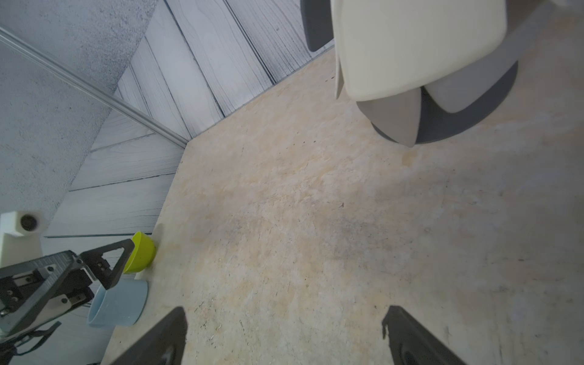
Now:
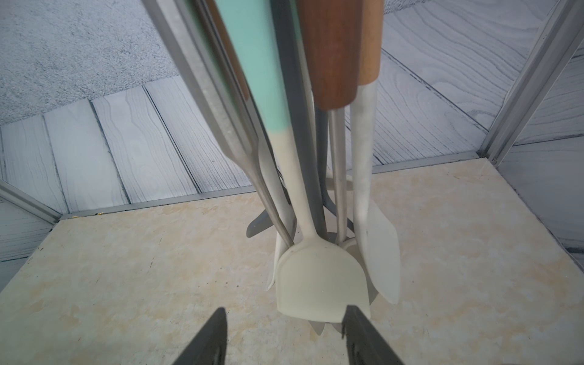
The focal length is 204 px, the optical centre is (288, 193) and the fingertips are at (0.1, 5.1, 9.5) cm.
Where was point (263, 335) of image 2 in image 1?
[344, 174]
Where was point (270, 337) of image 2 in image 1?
[352, 174]
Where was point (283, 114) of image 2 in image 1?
out of view
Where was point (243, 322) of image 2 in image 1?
[322, 168]
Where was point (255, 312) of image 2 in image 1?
[334, 157]
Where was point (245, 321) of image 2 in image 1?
[324, 167]
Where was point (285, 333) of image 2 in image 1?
[369, 166]
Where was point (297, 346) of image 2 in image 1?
[385, 175]
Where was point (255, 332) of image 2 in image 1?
[335, 173]
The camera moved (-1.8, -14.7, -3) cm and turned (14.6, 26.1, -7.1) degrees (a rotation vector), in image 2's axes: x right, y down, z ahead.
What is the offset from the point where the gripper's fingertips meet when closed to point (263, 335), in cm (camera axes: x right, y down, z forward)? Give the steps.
In image 1: (344, 174)
Lens distortion: small, but non-square pixels can throw off triangulation
Depth ≈ 30.1 cm
Right of the camera ≈ -3.7 cm
Down from the camera ≈ 19.5 cm
Offset = (right, down, depth) - fingertips = (-3.7, 19.5, 30.1) - (0.1, 5.1, 9.5) = (-3.8, 14.4, 20.6) cm
Between the fingers? no
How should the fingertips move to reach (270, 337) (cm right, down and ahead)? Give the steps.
In image 1: (352, 174)
Lens distortion: small, but non-square pixels can throw off triangulation
Depth ≈ 29.7 cm
Right of the camera ≈ -2.6 cm
Down from the camera ≈ 19.4 cm
Offset = (right, down, depth) - fingertips = (-2.6, 19.4, 29.7) - (0.1, 5.1, 9.5) = (-2.7, 14.3, 20.2) cm
Between the fingers? no
